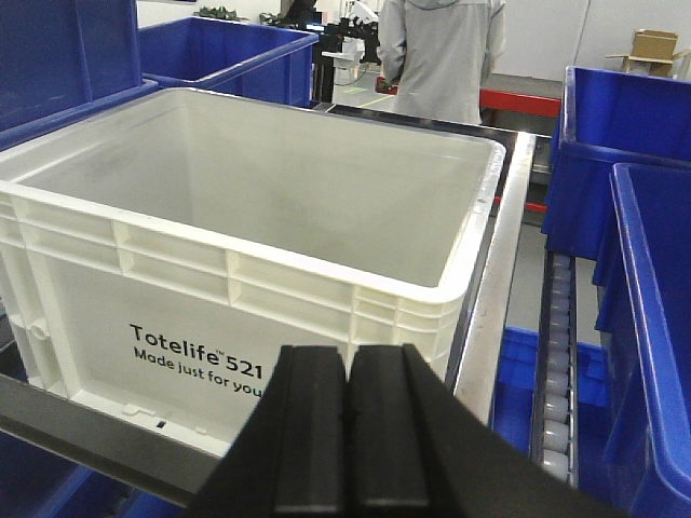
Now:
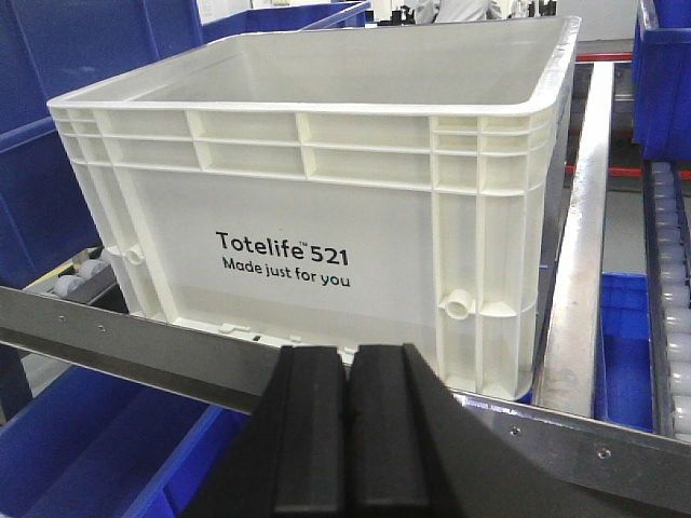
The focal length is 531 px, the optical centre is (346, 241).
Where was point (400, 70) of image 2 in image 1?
[336, 155]
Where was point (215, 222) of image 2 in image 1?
[130, 316]
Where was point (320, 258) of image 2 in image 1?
[234, 368]
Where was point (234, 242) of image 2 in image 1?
[148, 337]
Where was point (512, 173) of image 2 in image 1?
[422, 342]
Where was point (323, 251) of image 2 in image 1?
[238, 363]
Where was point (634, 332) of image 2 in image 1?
[522, 382]
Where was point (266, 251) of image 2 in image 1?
[180, 351]
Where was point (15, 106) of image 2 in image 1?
out of view
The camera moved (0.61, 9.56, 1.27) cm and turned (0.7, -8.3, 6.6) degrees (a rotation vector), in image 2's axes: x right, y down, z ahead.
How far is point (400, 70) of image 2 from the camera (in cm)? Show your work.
Match in image 1: (336, 155)
Lens distortion: small
Corrected for the turn = (336, 155) rotated by (-0.7, 8.3, -6.6) degrees = (404, 158)
Shift in y = 158 − 70 = 88 px
Pixels from centre = 158 − 241 = -83 px
Depth = (focal length × move down − pixels from centre × move ahead) ÷ shift = (531 × 9.56 − (-83) × 1.27) ÷ 88 = (5076.36 − (-105.41)) ÷ 88 = 5181.77 ÷ 88 = 58.9 cm
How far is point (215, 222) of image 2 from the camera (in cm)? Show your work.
Match in image 1: (130, 316)
Lens distortion: small
Corrected for the turn = (130, 316) rotated by (-0.7, 8.3, -6.6) degrees = (225, 338)
Shift in y = 338 − 222 = 116 px
Pixels from centre = 338 − 241 = 97 px
Depth = (focal length × move down − pixels from centre × move ahead) ÷ shift = (531 × 9.56 − 97 × 1.27) ÷ 116 = (5076.36 − 123.19) ÷ 116 = 4953.17 ÷ 116 = 42.7 cm
